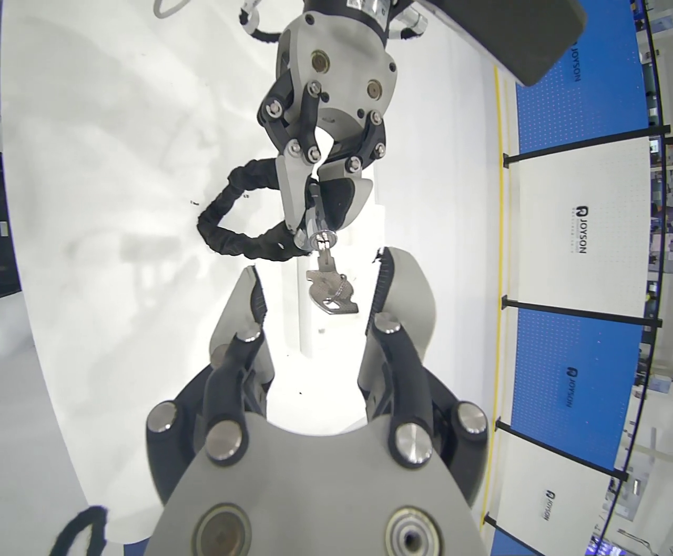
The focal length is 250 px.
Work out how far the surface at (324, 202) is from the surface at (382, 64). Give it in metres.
Around 0.104 m.
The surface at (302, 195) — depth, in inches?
Around 6.7 in.
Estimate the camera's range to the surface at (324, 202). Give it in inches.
Around 7.3 in.
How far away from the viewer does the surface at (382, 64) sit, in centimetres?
Around 16.8 cm.
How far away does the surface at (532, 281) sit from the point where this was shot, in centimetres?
Around 248.2 cm.
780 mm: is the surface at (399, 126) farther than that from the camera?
Yep.
